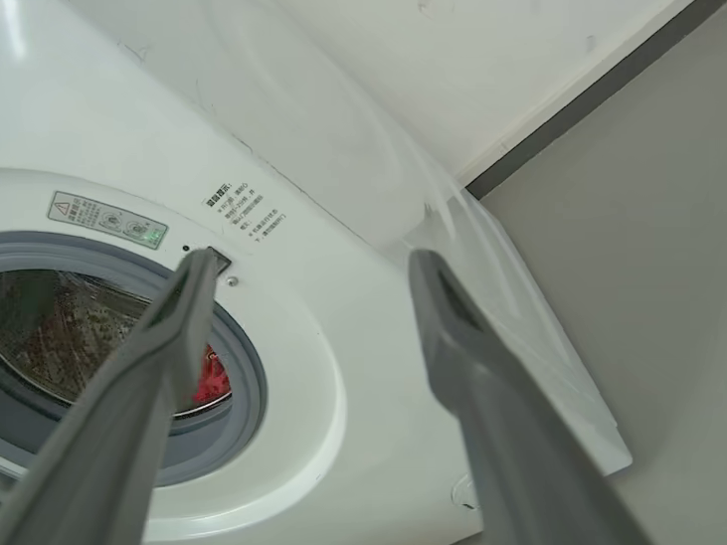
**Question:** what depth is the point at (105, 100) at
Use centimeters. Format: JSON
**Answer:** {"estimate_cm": 26.3}

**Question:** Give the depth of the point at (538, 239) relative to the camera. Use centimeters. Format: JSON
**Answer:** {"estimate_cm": 83.8}

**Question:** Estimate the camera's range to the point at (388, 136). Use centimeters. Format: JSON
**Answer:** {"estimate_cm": 64.7}

